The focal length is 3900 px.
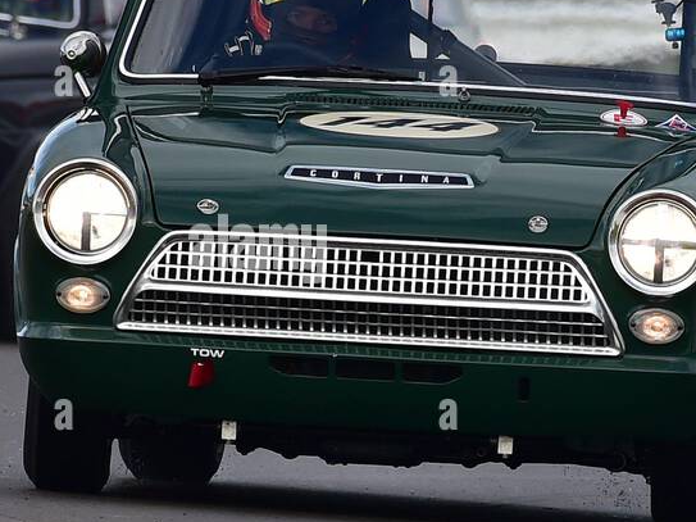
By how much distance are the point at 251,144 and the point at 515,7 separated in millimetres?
2860

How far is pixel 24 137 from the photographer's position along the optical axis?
50.2ft

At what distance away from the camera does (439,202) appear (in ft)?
30.1

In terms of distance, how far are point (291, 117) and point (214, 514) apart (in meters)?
1.00

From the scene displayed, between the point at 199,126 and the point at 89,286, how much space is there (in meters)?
0.56

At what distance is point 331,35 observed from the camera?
33.4ft

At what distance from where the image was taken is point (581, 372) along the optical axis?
9.11 m

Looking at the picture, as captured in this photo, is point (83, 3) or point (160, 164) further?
point (83, 3)

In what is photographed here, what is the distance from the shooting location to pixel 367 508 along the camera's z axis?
10231mm

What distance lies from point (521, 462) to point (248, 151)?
3.26 ft

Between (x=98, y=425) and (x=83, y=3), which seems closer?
(x=98, y=425)

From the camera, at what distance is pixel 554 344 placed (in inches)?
359

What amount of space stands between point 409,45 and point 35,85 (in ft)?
17.8

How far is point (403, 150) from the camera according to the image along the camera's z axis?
9400 mm

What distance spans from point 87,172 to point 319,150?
1.84 feet

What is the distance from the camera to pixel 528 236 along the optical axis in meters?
9.12

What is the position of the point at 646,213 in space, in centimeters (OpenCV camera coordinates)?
(70, -11, 916)

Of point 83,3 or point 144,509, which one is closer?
point 144,509

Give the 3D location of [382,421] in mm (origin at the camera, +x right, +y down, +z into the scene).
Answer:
(82, 378, 9196)

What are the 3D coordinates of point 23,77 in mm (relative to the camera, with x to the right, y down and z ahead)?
(-1277, -722, 15352)

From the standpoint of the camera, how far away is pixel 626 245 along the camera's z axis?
914 centimetres
